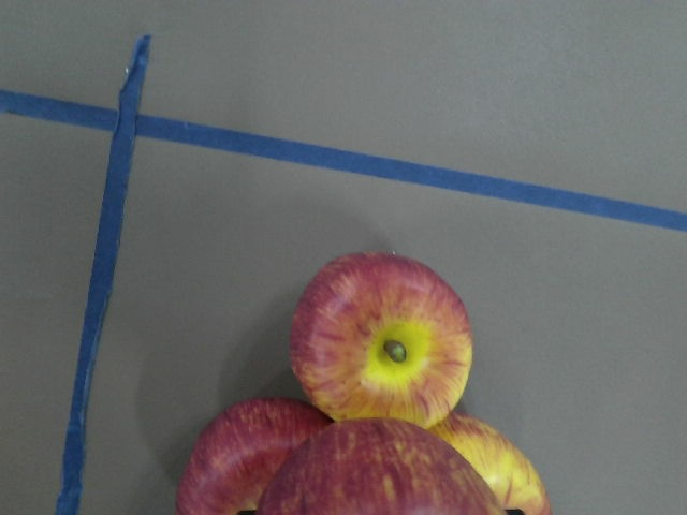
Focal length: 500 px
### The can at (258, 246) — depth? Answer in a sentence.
I don't see a can.

